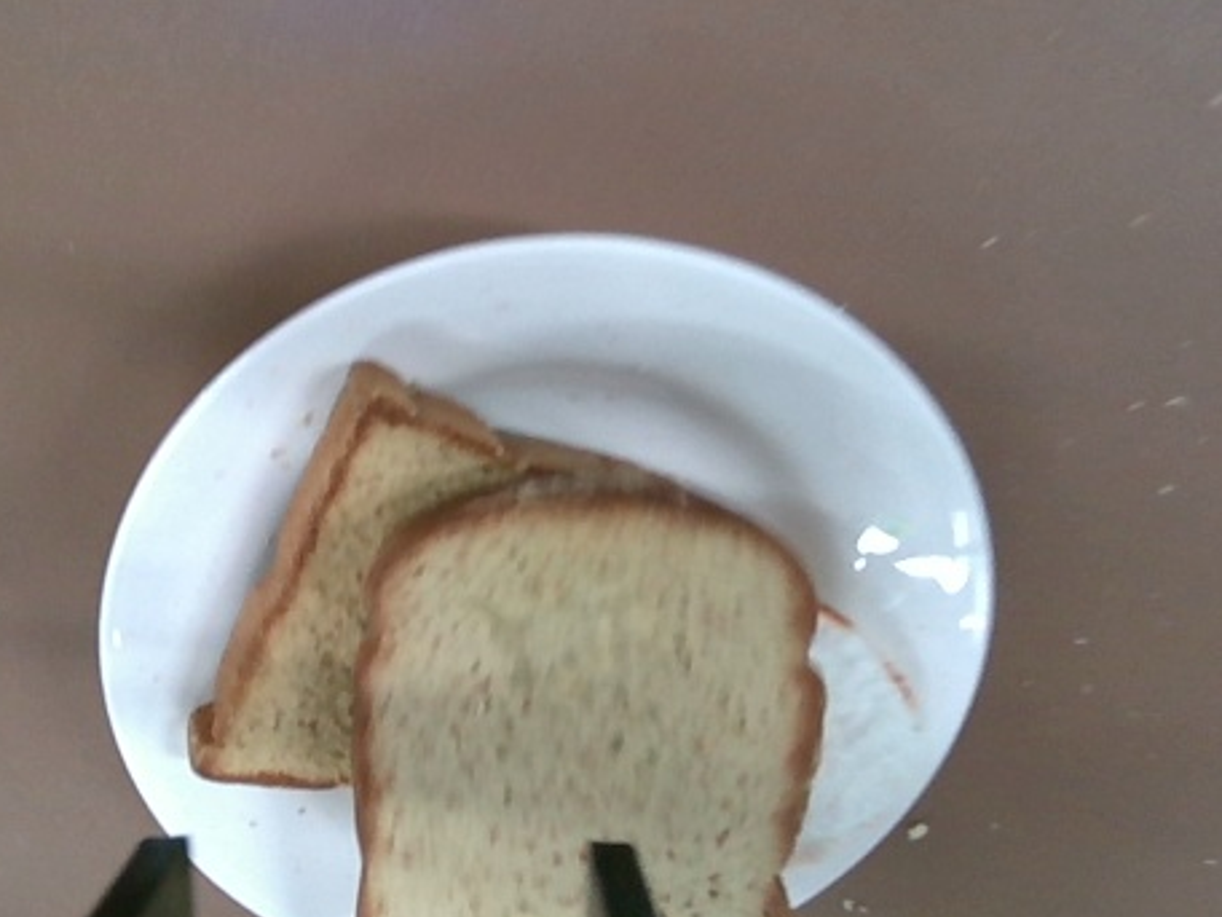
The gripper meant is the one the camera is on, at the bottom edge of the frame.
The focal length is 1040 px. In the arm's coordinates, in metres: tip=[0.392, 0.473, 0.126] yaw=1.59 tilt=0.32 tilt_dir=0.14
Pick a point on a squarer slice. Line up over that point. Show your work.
Squarer slice: at (304, 634)
Where the gripper would land: (399, 644)
Error right in the image ≈ -0.023 m
Error up in the image ≈ -0.006 m
Image right, in the arm's axes = (cos(yaw), sin(yaw)) = (cos(1.59), sin(1.59)) = (-0.019, 1.000)
Image up, in the arm's axes = (-sin(yaw), cos(yaw)) = (-1.000, -0.019)
Move = error right × image right + error up × image up = -0.023 × (-0.019, 1.000) + (-0.006) × (-1.000, -0.019) = (0.006, -0.023) m
Target = tip + move = (0.392, 0.473) + (0.006, -0.023) = (0.398, 0.450) m
Distance to move = √(0.006² + (-0.023)²) = 0.024 m
Lined up to begin with (within 0.02 m)? 0.024 ≥ 0.02, so no
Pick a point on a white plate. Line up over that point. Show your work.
White plate: at (673, 312)
Where the gripper would land: (399, 644)
Error right in the image ≈ 0.062 m
Error up in the image ≈ 0.069 m
Image right, in the arm's axes = (cos(yaw), sin(yaw)) = (cos(1.59), sin(1.59)) = (-0.019, 1.000)
Image up, in the arm's axes = (-sin(yaw), cos(yaw)) = (-1.000, -0.019)
Move = error right × image right + error up × image up = 0.062 × (-0.019, 1.000) + 0.069 × (-1.000, -0.019) = (-0.070, 0.061) m
Target = tip + move = (0.392, 0.473) + (-0.070, 0.061) = (0.322, 0.534) m
Distance to move = √((-0.070)² + 0.061²) = 0.093 m
Lined up to begin with (within 0.02 m)? 0.093 ≥ 0.02, so no
